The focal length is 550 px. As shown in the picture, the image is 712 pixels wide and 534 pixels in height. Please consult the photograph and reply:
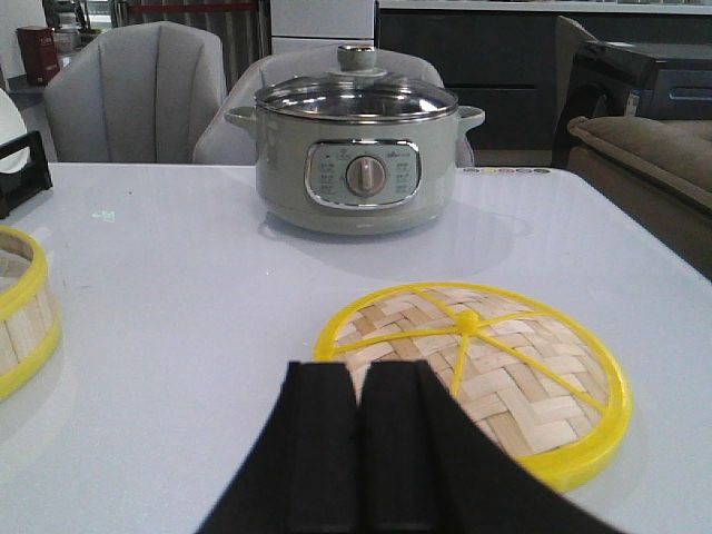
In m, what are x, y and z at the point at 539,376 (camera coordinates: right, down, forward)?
(0.121, 0.080, 0.357)

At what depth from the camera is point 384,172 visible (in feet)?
1.837

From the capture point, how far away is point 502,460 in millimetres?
78

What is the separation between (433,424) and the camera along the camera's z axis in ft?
0.288

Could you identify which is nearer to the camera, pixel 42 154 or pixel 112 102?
pixel 42 154

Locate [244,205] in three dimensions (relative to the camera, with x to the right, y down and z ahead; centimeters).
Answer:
(-14.1, -6.3, 71.3)

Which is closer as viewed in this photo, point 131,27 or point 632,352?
point 632,352

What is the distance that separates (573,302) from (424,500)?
0.474 meters

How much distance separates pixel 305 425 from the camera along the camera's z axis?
3.56 inches

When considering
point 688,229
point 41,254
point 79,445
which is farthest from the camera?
point 688,229

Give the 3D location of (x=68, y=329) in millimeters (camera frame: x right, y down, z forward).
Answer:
(-231, 62, 450)

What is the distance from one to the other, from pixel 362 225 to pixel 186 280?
0.624ft

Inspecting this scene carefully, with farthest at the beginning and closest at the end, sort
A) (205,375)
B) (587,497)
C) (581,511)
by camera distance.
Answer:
(205,375) > (587,497) > (581,511)

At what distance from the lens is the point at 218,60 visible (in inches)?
54.13

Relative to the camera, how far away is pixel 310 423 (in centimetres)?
9.1

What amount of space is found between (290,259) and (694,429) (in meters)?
0.375

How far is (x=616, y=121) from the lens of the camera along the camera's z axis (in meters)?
1.525

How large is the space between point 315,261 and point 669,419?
1.104 ft

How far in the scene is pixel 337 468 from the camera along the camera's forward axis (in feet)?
0.266

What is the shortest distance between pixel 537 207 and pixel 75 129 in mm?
1198

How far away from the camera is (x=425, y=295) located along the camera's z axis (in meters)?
0.454

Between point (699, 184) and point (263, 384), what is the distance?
1.113 meters

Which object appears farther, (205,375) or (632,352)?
(632,352)
